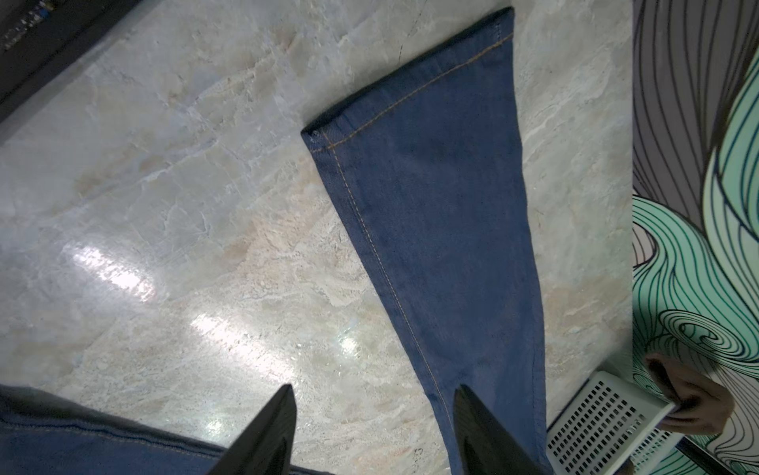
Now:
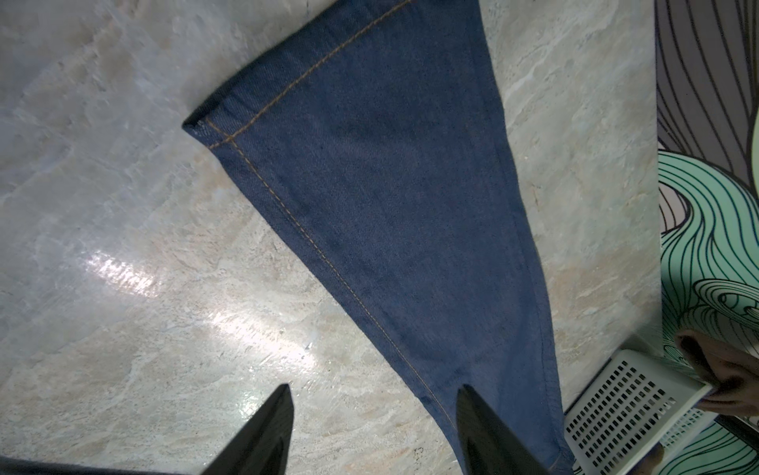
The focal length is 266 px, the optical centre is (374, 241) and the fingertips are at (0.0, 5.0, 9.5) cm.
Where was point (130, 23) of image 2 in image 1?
[281, 57]
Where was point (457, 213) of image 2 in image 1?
[479, 226]
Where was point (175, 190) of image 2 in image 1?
[279, 181]
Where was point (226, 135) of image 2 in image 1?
[329, 144]
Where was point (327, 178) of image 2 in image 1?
[388, 185]
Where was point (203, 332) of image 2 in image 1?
[269, 305]
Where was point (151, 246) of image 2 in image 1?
[250, 224]
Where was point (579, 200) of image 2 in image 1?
[572, 228]
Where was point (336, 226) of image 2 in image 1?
[387, 225]
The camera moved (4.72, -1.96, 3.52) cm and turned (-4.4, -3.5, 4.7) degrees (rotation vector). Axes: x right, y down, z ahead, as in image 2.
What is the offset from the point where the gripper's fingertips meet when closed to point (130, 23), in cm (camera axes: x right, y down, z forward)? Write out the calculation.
In image 1: (281, 57)
Lens distortion: small
With the camera's turn undone = (281, 57) rotated by (4.4, 3.5, -4.7) degrees = (278, 38)
Shift in x = 278 - 130 = 148 px
Pixels from centre = 278 - 374 = -96 px
Depth = (focal length · move right - pixels from centre · move ahead) / shift = (266 · 4.72 - (-96) · 3.52) / 148 = (1255.52 - (-337.92)) / 148 = 1593.44 / 148 = 10.8 cm
Right of the camera ≈ -9.9 cm
Down from the camera ≈ -8.3 cm
From the fingertips = (right, down, depth) - fingertips = (-9.9, -8.3, 10.8) - (0.0, 5.0, 9.5) = (-9.9, -13.3, 1.3) cm
Between the fingers? no
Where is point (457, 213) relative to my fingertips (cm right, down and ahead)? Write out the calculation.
In image 1: (479, 226)
Lens distortion: small
With the camera's turn undone = (479, 226) rotated by (4.4, 3.5, -4.7) degrees = (497, 195)
Shift in x = 497 - 457 = 40 px
Pixels from centre = 497 - 374 = 123 px
Depth = (focal length · move right - pixels from centre · move ahead) / shift = (266 · 4.72 - 123 · 3.52) / 40 = (1255.52 - 432.96) / 40 = 822.56 / 40 = 20.6 cm
Right of the camera = (x - centre x) · depth / focal length = (457 - 374) · 20.6 / 266 = 6.4 cm
Down from the camera = (y - centre y) · depth / focal length = (213 - 241) · 20.6 / 266 = -2.2 cm
From the fingertips = (right, down, depth) - fingertips = (6.4, -2.2, 20.6) - (0.0, 5.0, 9.5) = (6.4, -7.2, 11.1) cm
Between the fingers? no
